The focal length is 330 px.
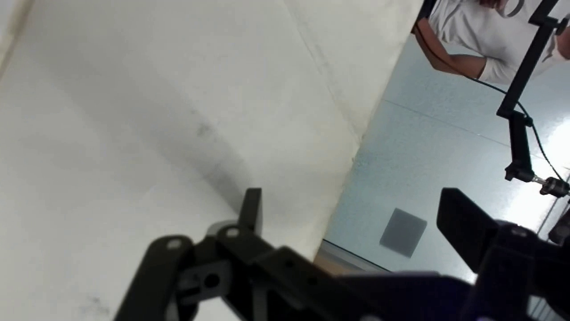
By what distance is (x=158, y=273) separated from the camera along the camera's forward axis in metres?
0.093

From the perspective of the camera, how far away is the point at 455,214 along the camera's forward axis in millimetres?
145

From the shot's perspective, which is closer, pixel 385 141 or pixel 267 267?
pixel 267 267

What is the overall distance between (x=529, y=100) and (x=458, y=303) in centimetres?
196.6

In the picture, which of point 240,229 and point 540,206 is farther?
point 540,206

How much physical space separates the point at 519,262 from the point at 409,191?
1855 millimetres

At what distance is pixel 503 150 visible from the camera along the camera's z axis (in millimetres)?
1659

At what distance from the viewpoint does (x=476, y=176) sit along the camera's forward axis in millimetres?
1714

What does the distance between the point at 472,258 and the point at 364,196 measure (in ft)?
6.035

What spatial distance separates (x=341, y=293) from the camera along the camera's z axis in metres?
0.078

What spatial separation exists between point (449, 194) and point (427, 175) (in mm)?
1780

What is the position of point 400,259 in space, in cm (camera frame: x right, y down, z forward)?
(66.2, 57.3, 191.2)

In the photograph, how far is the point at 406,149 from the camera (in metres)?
1.808

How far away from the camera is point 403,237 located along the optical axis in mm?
1889

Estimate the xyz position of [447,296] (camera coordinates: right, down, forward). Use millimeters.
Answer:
(43, 36, 88)

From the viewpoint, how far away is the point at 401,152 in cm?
181.9

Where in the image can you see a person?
(472, 63)

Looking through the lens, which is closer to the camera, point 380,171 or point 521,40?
point 521,40
